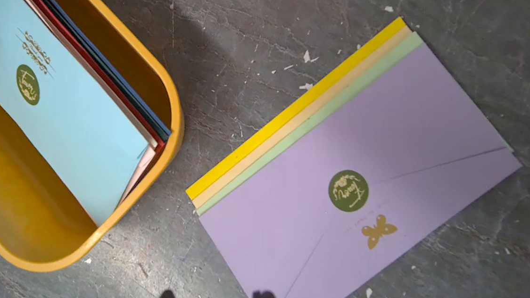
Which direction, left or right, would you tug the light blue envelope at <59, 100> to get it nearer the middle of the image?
Right
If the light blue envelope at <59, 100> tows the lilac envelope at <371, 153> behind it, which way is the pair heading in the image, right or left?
Left
